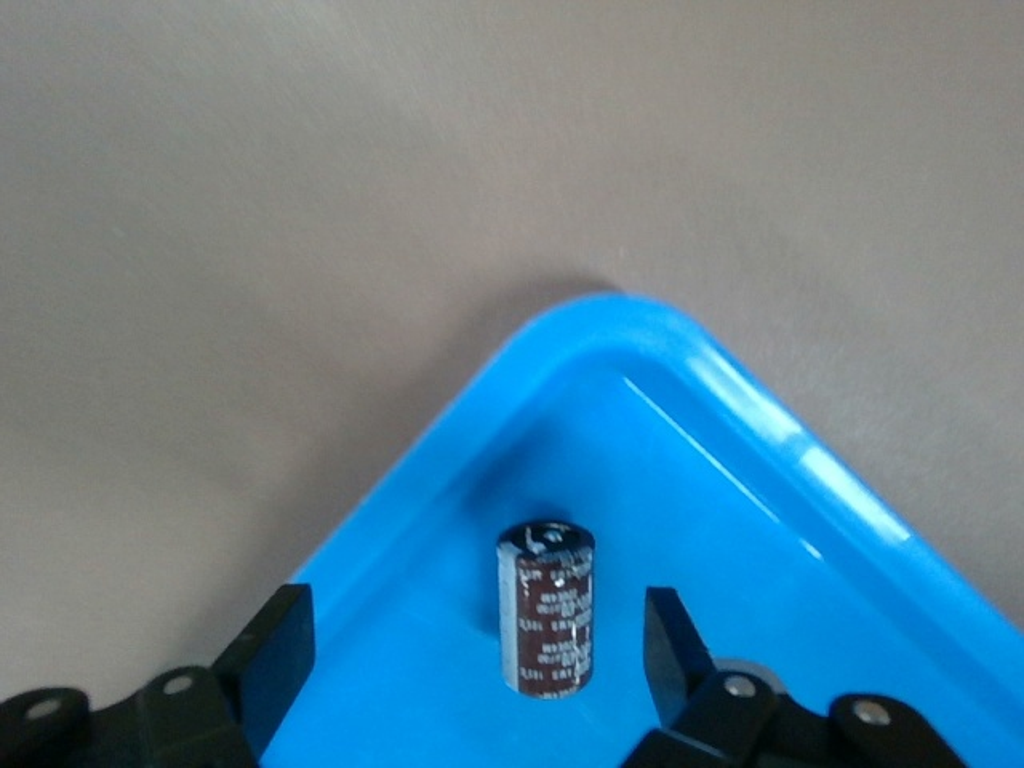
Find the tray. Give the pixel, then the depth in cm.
(704,384), 16.4 cm
